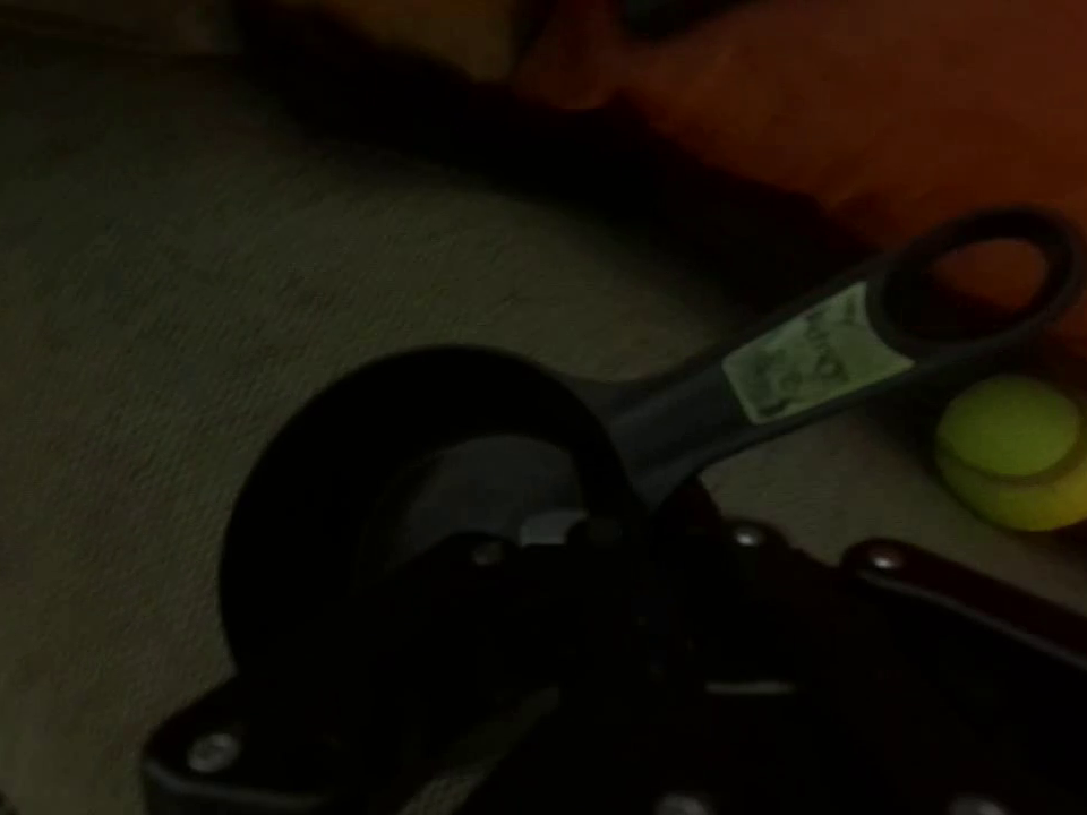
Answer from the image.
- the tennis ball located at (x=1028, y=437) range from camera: 31 cm
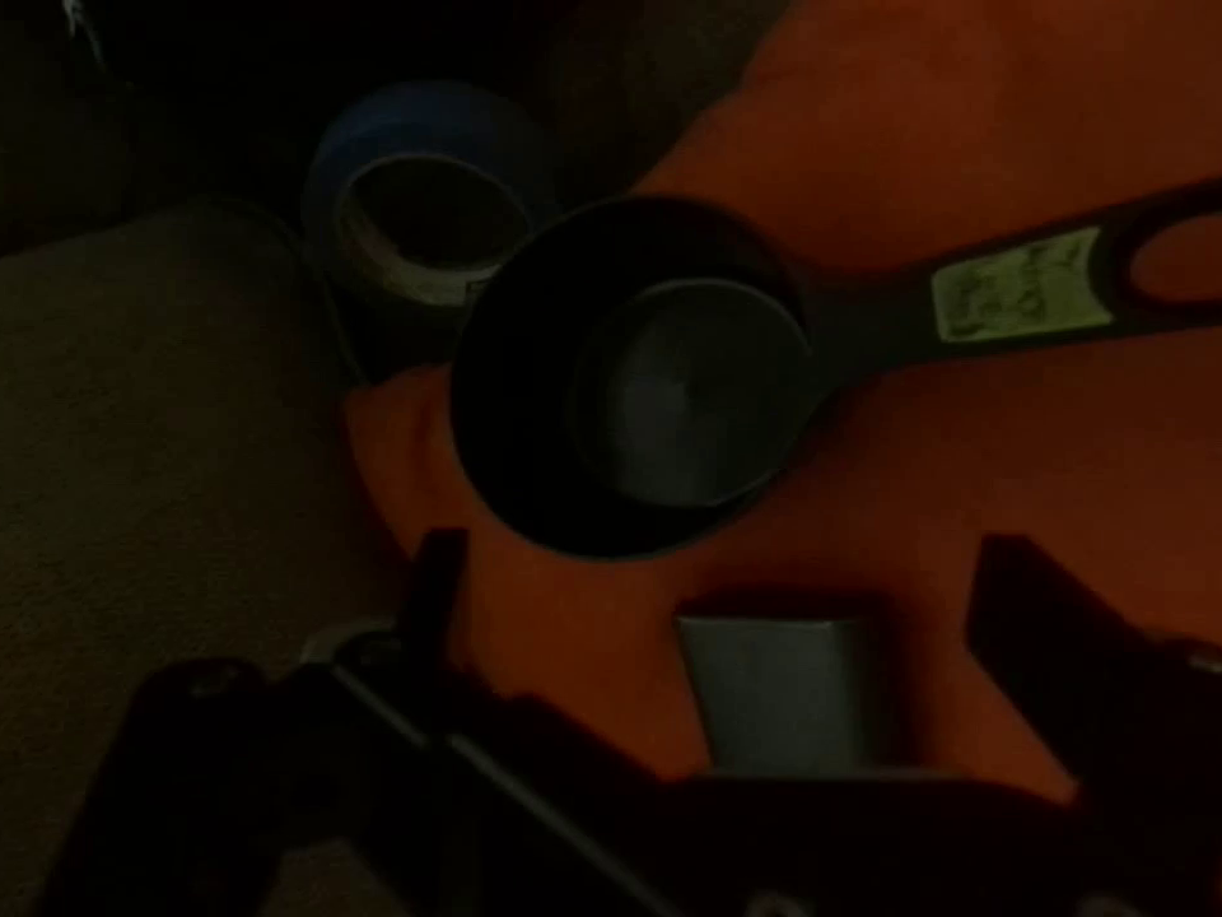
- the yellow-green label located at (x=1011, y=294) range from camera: 16 cm
